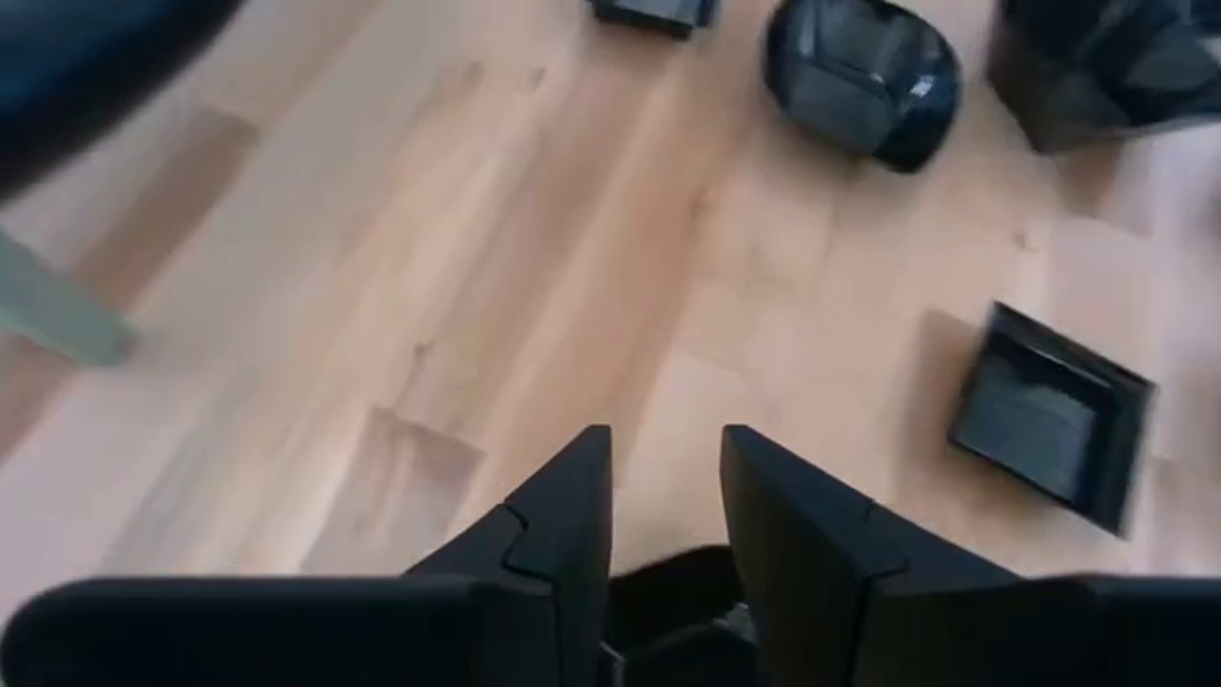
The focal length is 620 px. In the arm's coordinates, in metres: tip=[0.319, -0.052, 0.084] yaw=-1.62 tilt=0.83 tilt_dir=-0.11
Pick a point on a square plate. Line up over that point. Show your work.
Square plate: pixel (1054, 407)
Going straight down, the gripper lands at: (627, 549)
Error right in the picture ≈ 0.152 m
Error up in the picture ≈ 0.050 m
Picture right, in the arm's axes = (cos(yaw), sin(yaw)) = (cos(-1.62), sin(-1.62)) = (-0.049, -0.999)
Picture up, in the arm's axes = (-sin(yaw), cos(yaw)) = (0.999, -0.049)
Move = error right × picture right + error up × picture up = 0.152 × (-0.049, -0.999) + 0.050 × (0.999, -0.049) = (0.043, -0.154) m
New position = tip + move = (0.319, -0.052) + (0.043, -0.154) = (0.362, -0.206) m
Distance to move = √(0.043² + (-0.154)²) = 0.160 m
Lined up before moving (within 0.02 m)? 0.160 ≥ 0.02, so no
